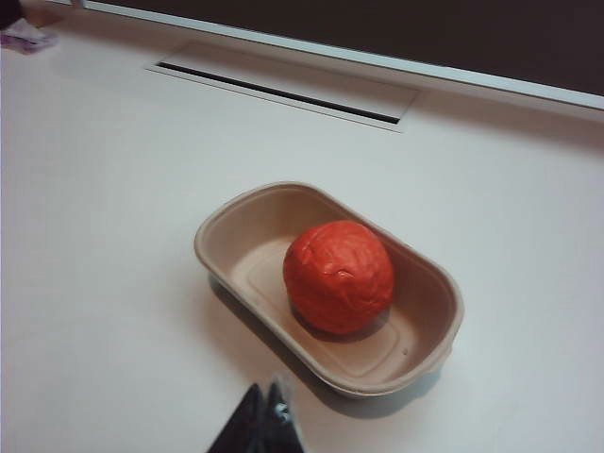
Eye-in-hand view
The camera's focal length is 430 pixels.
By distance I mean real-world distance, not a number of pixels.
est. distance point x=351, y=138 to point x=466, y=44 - 0.196 metres
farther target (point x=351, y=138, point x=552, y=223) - point x=351, y=138
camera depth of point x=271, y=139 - 0.491 metres
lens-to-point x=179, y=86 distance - 0.589 metres
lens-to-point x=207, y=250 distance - 0.310 metres
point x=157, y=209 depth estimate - 0.405 metres
